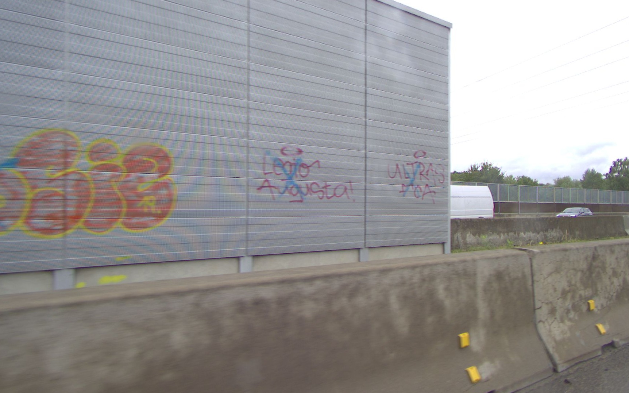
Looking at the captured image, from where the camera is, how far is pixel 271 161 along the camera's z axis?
4994 mm

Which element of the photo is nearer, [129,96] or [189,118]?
[129,96]

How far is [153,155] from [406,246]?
170 inches

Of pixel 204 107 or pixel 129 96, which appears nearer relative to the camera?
pixel 129 96

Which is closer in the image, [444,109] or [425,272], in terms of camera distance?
[425,272]

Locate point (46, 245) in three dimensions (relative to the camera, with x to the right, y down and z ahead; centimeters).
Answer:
(-274, 48, 367)

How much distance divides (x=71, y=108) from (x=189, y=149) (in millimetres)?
1254

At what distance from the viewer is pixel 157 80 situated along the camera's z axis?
417 cm

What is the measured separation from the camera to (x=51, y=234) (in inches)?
146

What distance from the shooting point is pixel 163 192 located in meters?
4.27

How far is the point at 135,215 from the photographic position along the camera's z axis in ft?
13.5

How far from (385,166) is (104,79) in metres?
4.16

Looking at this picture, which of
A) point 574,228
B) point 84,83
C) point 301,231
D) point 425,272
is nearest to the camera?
point 425,272

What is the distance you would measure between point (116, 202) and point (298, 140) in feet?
8.11

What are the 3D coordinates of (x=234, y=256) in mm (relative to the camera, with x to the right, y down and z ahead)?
(-1046, 761, 4723)

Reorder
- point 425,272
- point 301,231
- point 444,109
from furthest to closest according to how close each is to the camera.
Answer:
1. point 444,109
2. point 301,231
3. point 425,272

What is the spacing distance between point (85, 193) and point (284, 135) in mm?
2505

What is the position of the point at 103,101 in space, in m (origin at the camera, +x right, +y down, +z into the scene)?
(-2.31, -1.00, 3.93)

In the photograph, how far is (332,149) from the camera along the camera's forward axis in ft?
18.0

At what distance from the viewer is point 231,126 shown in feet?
15.3

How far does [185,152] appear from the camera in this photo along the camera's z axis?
4.39m

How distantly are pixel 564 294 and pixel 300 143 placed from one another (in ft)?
11.7

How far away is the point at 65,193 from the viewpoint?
12.4 ft
